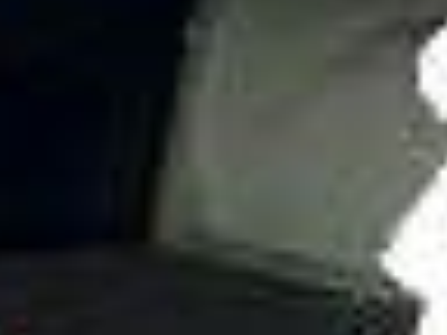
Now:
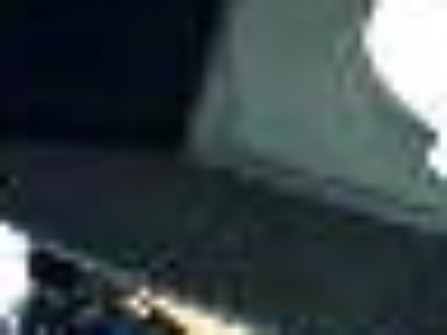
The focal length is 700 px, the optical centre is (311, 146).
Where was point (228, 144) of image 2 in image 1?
[194, 226]
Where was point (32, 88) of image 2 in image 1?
out of view
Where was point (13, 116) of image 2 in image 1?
out of view
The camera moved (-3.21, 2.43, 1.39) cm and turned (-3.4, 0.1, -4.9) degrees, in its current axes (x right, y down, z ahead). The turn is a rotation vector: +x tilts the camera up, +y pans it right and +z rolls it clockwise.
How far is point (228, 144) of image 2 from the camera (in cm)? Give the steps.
Match in image 1: (194, 226)
Lens distortion: small
Without the rotation = (194, 226) rotated by (3.4, -0.1, 4.9) degrees = (189, 174)
Parallax in x = 189 - 228 = -39 px
Pixels from centre = 189 - 311 = -122 px
Depth = (focal length * move right - pixels from centre * move ahead) / parallax = (700 * (-3.21) - (-122) * 1.39) / (-39) = (-2247 - (-169.58)) / (-39) = -2077.42 / (-39) = 53.3 cm
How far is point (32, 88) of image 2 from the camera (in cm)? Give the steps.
Match in image 1: out of view, so can't triangulate
Depth ≈ 38.5 cm
